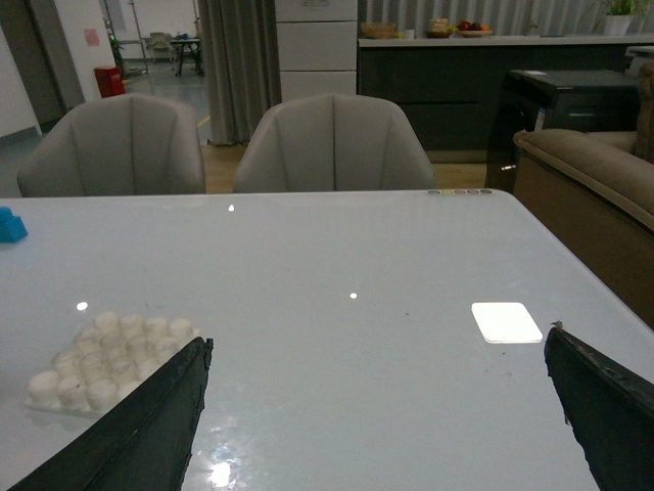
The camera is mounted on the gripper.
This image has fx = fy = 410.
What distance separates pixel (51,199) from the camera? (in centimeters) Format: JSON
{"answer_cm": 90.5}
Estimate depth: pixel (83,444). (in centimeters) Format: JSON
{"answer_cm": 6.6}
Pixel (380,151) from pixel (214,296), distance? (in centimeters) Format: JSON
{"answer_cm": 62.0}
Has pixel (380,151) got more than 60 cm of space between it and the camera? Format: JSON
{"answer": true}
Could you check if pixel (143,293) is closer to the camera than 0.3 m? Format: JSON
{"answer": false}
